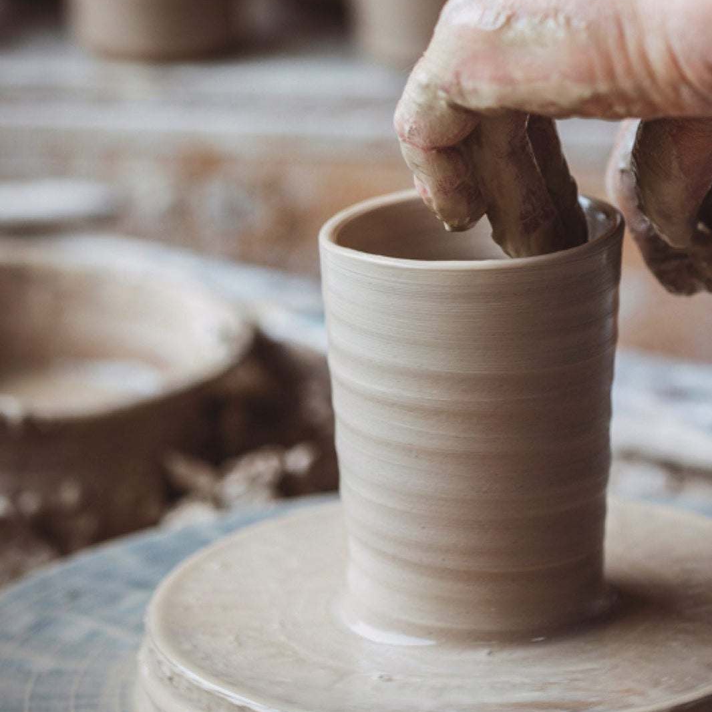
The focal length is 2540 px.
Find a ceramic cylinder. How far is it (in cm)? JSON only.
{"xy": [469, 422], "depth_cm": 73.5}
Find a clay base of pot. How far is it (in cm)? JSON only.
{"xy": [477, 705], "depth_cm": 71.9}
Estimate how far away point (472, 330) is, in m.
0.727
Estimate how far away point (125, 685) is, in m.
0.788
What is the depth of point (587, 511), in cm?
75.9
